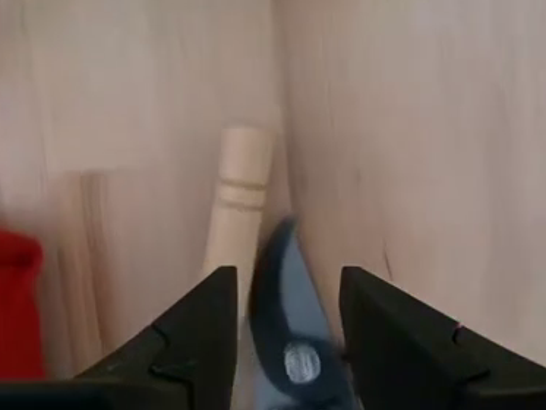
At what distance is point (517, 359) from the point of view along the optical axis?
65 millimetres

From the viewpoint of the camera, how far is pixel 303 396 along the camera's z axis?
163 mm

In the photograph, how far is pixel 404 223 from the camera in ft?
0.55

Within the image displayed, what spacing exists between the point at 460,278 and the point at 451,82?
0.07 meters

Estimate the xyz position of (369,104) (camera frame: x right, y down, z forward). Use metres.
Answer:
(0.033, -0.035, 0.167)

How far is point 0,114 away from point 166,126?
0.220ft

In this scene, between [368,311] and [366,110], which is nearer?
[368,311]

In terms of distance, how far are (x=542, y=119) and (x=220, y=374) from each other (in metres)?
0.14

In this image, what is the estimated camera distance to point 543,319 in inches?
6.51

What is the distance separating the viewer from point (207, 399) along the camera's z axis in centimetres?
7.1

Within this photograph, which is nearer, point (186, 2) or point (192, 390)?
point (192, 390)

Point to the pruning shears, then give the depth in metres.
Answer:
(280, 300), 0.166 metres

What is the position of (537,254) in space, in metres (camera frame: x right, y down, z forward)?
(0.090, 0.017, 0.165)

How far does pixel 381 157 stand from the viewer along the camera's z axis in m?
0.17

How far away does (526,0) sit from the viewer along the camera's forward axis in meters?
0.16

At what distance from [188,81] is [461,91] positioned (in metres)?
0.10

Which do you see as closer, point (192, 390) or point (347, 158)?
point (192, 390)

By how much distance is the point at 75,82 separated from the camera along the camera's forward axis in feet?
0.58
